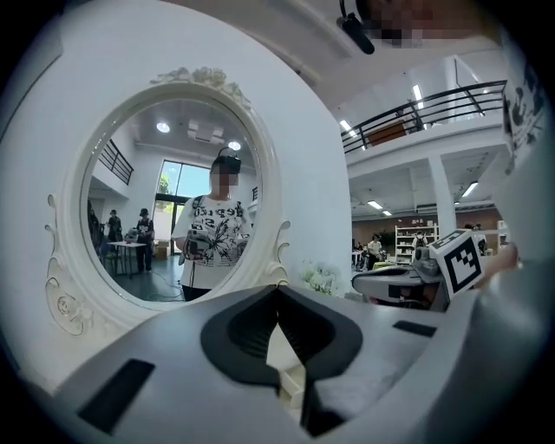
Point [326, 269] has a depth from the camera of 14.8 inches.
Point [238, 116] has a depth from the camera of 11.2 inches.
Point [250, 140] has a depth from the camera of 12.7 inches.
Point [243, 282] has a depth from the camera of 11.2 inches.
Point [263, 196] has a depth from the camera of 13.6 inches.
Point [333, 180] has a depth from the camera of 25.9 inches.
